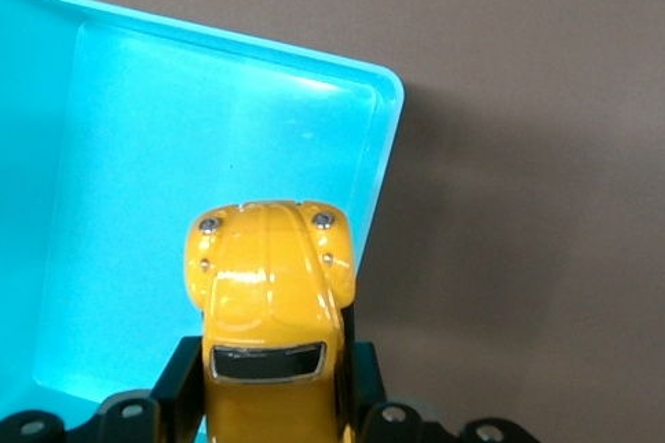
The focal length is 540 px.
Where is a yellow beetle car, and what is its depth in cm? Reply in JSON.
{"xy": [270, 267], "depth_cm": 14.2}
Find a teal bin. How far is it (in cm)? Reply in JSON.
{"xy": [108, 123], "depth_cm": 39.4}
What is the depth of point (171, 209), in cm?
40.1
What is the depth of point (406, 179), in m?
0.38
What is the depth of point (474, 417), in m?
0.41
